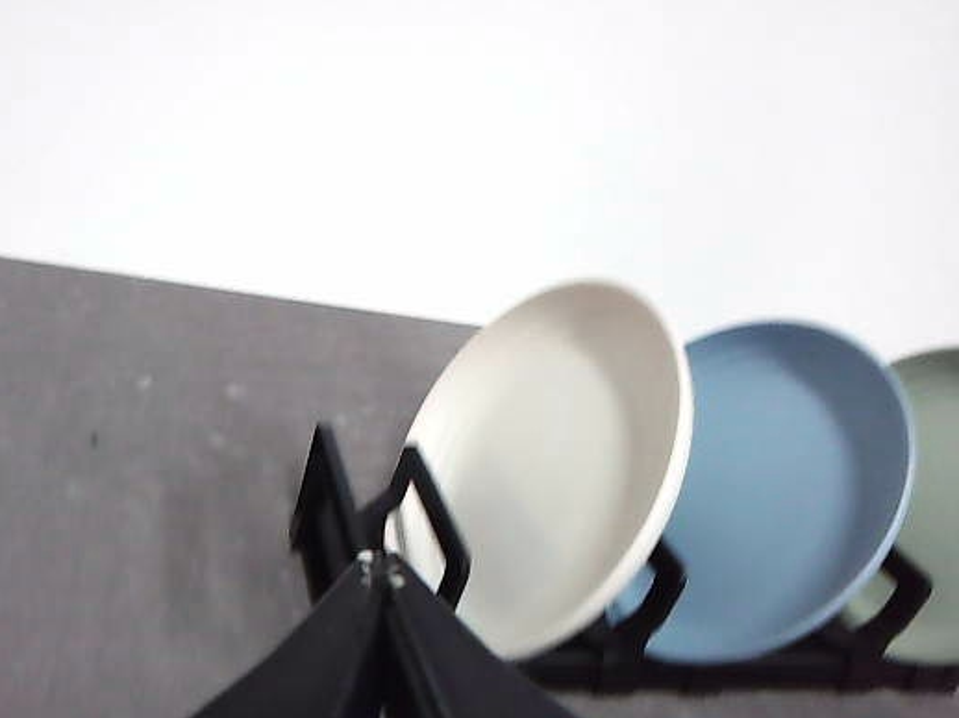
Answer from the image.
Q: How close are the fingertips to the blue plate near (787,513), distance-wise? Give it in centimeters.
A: 38.0
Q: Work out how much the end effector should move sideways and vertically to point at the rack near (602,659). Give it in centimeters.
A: right 11.4 and down 19.9
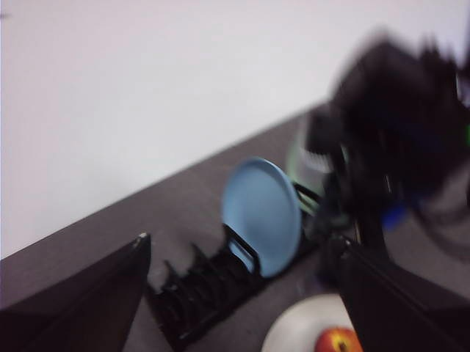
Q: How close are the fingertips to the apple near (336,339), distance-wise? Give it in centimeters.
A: 33.9
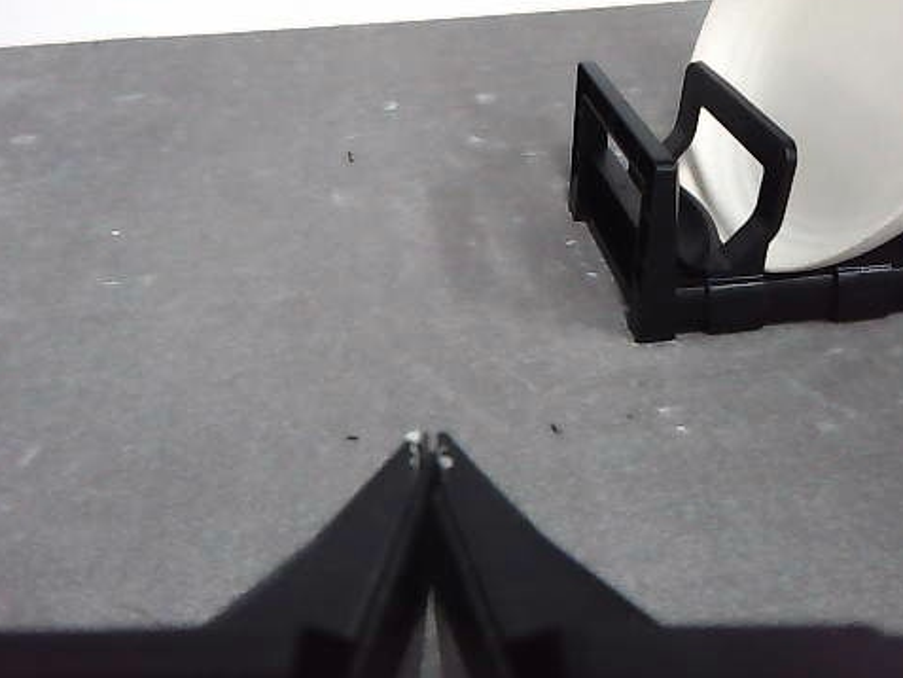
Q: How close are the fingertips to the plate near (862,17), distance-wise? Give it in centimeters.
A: 33.3
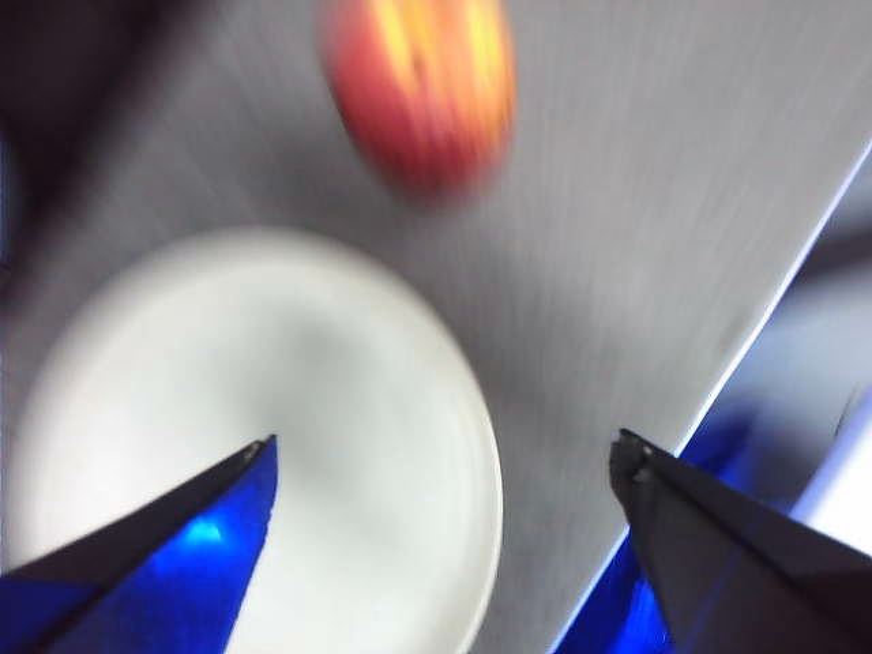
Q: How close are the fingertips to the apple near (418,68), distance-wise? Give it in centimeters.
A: 15.9
